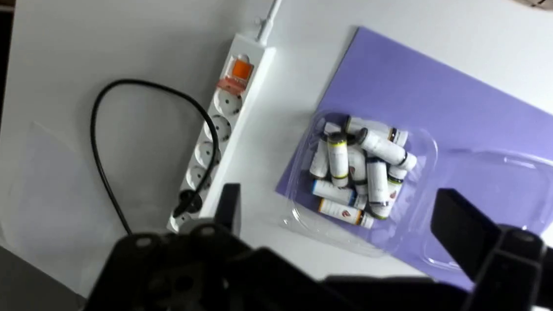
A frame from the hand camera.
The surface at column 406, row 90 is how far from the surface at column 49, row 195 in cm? 67.1 cm
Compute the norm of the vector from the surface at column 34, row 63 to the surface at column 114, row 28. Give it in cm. 18.0 cm
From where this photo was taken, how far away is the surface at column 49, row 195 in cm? 69.6 cm
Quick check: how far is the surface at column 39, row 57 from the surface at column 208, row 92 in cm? 31.1 cm
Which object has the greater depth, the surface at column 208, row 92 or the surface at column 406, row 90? the surface at column 208, row 92
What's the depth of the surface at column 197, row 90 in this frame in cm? 54.2 cm
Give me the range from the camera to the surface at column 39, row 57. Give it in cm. 60.3 cm
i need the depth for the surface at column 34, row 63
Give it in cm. 61.1 cm
